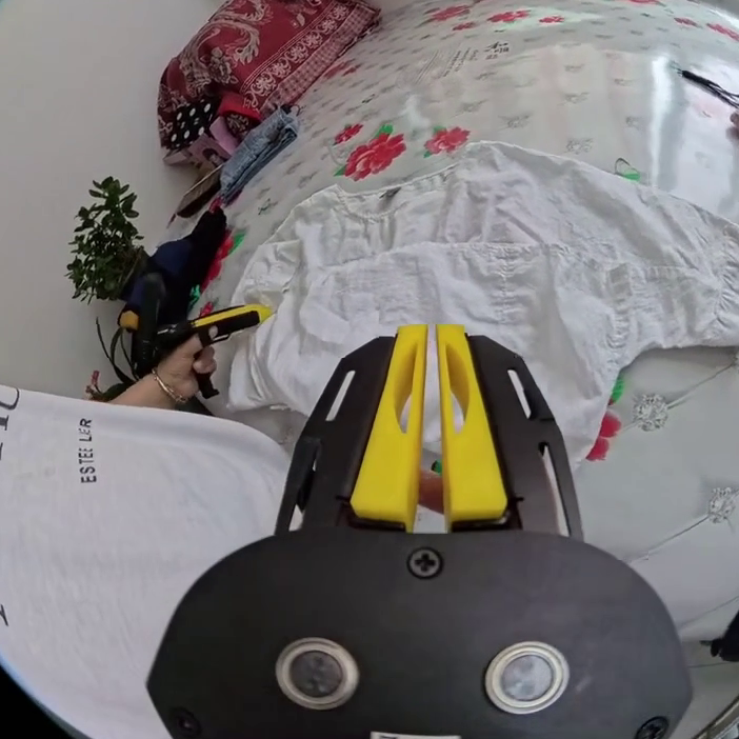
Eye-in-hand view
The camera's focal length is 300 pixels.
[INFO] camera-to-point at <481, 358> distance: 9.3 cm
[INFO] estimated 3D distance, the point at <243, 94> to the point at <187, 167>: 66.6 cm
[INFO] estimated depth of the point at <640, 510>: 19.6 cm
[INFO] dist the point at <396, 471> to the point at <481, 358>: 4.8 cm
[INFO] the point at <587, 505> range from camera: 22.9 cm
